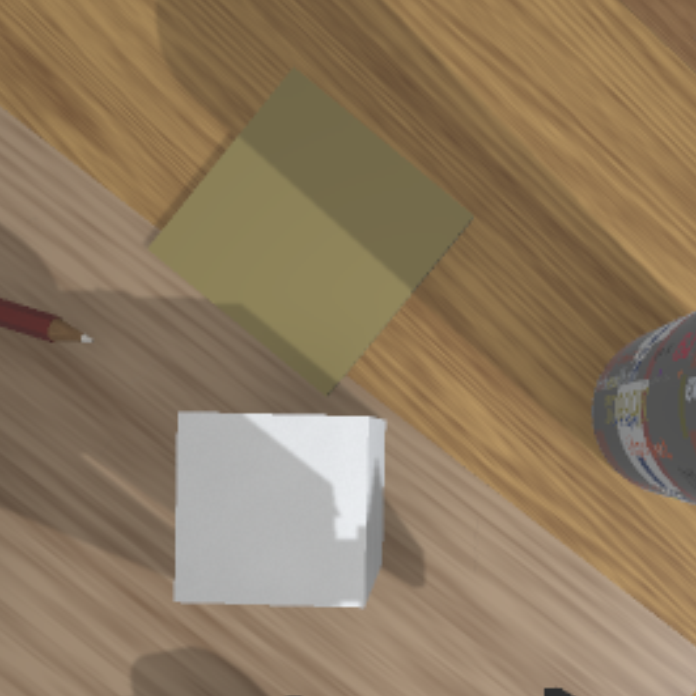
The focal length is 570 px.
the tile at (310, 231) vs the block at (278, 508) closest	The block.
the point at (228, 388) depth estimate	19.3 cm.
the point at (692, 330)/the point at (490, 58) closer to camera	The point at (692, 330).
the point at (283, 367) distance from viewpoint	19.1 cm.
